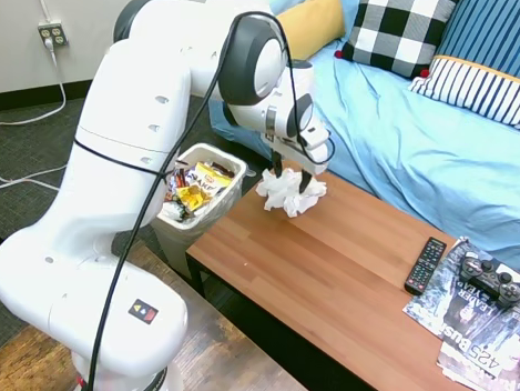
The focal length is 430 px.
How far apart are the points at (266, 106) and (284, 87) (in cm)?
5.6
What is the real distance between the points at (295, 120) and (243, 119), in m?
0.11
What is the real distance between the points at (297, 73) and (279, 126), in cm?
11.9
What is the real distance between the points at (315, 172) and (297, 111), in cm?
20.2
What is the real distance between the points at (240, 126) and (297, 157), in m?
0.19
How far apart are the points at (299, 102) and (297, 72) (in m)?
0.07
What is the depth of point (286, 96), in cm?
88.1
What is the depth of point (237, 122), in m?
0.93
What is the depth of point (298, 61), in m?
0.93
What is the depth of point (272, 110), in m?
0.88
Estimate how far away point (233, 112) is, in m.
0.91
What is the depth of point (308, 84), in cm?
92.3
